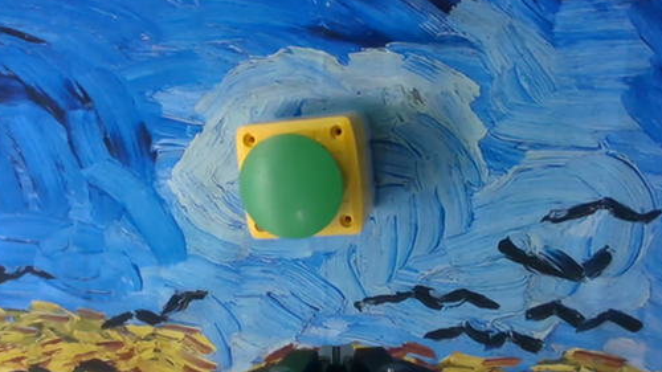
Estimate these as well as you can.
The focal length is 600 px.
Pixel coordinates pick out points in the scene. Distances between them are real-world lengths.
Distance from the point at (580, 162) to the point at (236, 9)?
24.2 centimetres
depth of the point at (518, 66)
37.0 centimetres
How much distance lies between the point at (280, 336) and the point at (195, 262), point to point?
8.2 centimetres
What's the spatial distance between the point at (175, 311) and the point at (518, 66)?
29.7 centimetres
depth from camera for the point at (175, 311)
44.9 centimetres
